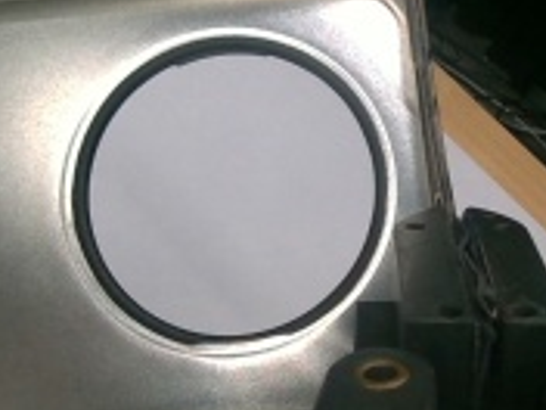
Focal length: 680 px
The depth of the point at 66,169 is 104 mm.
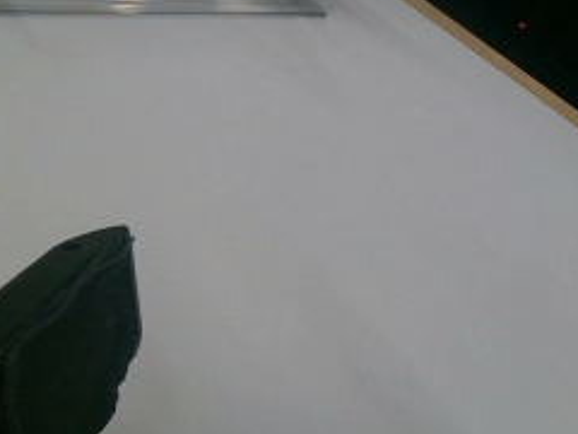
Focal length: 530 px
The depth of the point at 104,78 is 269 mm.
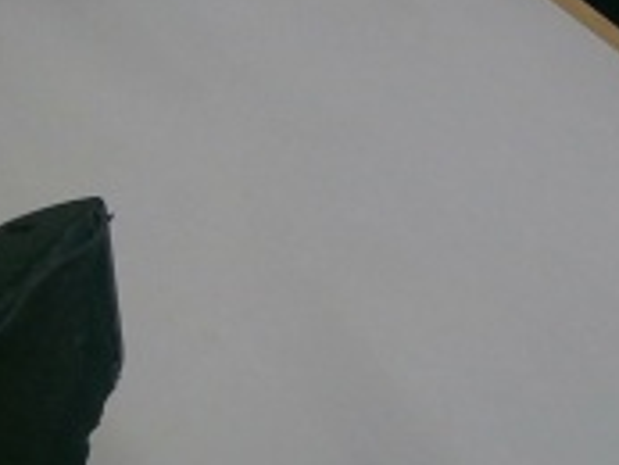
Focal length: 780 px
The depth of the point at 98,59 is 288 mm.
